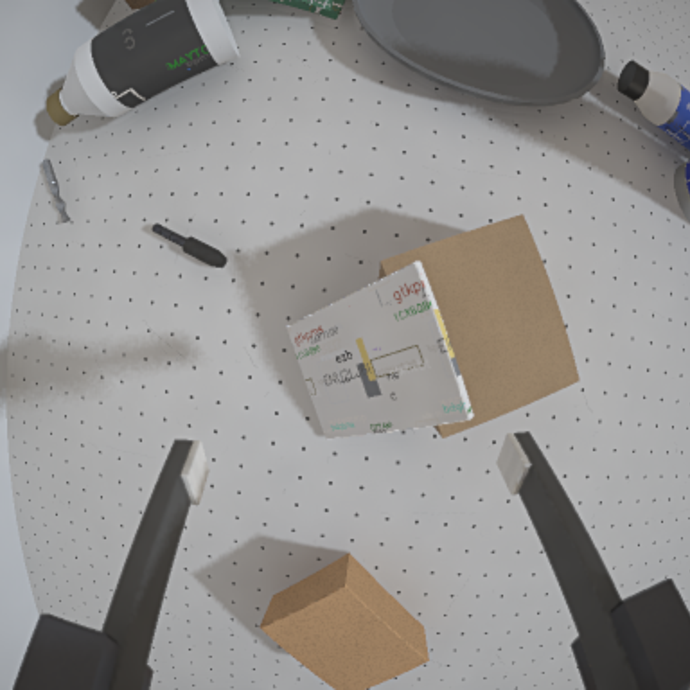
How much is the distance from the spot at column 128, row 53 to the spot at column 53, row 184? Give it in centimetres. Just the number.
12.7
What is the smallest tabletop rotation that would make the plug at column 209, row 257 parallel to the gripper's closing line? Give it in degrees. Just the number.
29
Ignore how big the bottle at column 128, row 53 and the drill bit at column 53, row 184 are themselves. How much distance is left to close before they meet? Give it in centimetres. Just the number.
4.0
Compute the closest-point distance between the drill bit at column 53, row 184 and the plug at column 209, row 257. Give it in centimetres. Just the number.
8.7
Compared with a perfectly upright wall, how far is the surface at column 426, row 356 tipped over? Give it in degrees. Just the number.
50
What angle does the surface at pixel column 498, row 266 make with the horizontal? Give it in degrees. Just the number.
0
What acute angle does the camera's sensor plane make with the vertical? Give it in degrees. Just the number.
86
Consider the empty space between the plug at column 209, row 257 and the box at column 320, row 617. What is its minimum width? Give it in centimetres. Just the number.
18.9
